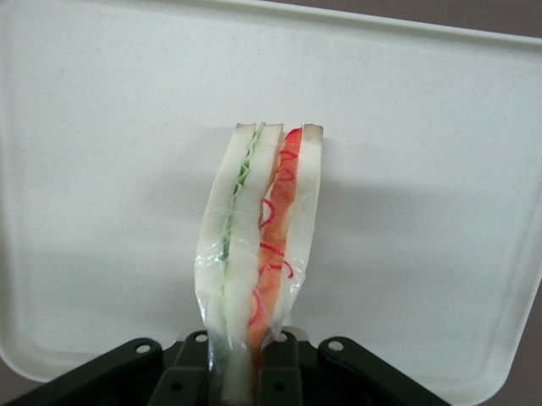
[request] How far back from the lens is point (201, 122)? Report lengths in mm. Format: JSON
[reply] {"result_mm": 208}
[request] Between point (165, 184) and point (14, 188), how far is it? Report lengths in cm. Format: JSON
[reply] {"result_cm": 9.8}
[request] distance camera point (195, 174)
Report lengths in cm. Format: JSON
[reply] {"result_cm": 21.6}
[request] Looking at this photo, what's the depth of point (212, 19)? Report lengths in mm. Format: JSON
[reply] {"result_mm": 193}
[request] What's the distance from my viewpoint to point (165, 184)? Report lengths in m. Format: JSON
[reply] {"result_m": 0.217}
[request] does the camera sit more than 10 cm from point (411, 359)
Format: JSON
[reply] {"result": true}
